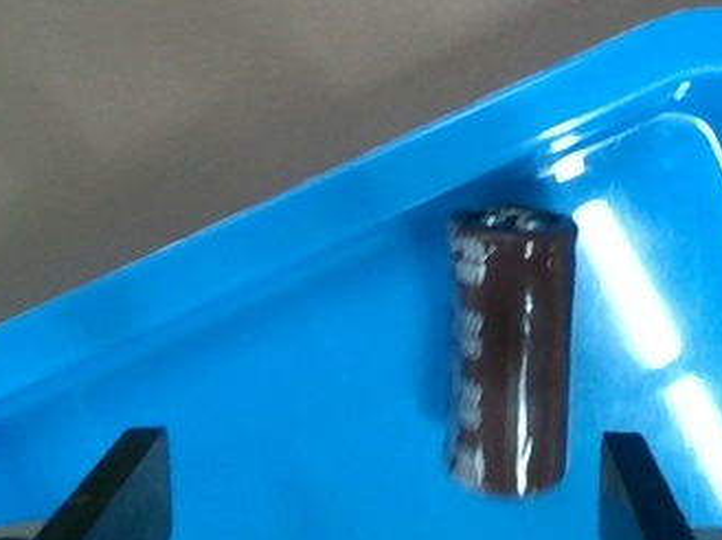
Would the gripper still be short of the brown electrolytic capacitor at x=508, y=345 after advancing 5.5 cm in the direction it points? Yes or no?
No.
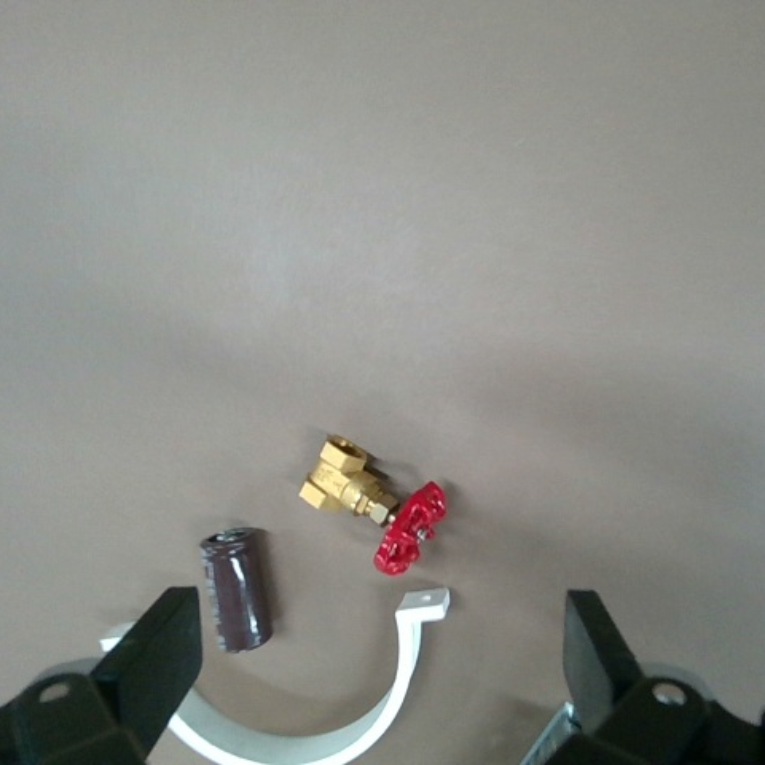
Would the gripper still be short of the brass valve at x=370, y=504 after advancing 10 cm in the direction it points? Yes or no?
Yes.
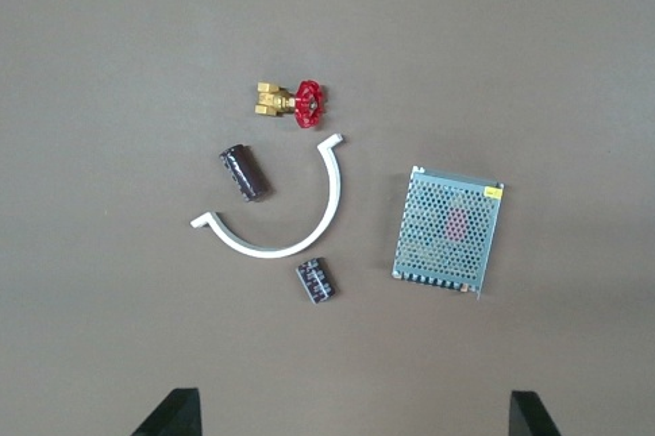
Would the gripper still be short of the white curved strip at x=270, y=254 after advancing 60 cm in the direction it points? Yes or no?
No.
